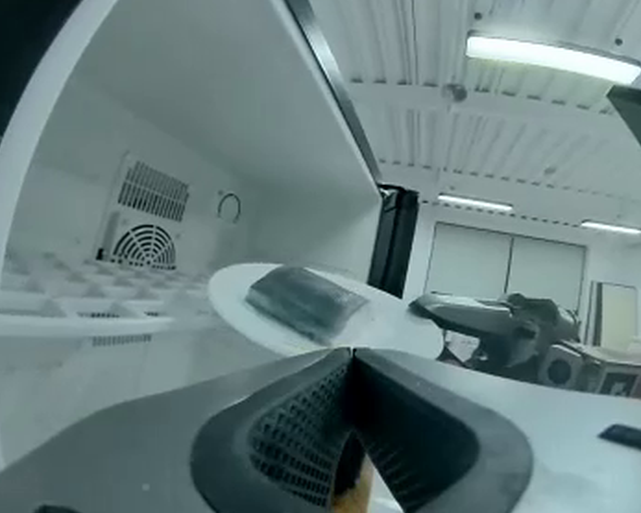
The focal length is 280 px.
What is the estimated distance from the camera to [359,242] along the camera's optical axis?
1.421 feet

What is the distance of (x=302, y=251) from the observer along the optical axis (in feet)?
1.478

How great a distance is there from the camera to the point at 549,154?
3.325 meters

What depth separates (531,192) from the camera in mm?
4621

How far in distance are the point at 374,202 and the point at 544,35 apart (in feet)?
9.504

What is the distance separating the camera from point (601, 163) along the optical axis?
2.979 meters

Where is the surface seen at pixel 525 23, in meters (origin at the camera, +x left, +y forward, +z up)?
(-1.769, 1.534, 2.015)

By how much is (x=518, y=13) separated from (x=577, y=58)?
2.144 feet

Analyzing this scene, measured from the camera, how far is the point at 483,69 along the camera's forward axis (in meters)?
2.295

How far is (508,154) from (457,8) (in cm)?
284.9

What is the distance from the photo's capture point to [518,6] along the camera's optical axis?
1413mm

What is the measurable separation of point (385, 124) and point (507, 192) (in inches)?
121.51

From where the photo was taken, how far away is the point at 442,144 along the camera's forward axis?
414.2 centimetres

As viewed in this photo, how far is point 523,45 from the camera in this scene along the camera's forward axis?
1448mm

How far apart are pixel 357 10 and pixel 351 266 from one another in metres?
2.902

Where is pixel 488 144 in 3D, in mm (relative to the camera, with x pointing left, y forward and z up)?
(-2650, 3700, 1731)

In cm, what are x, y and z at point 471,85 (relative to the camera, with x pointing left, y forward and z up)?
(-177.7, 262.5, 200.5)
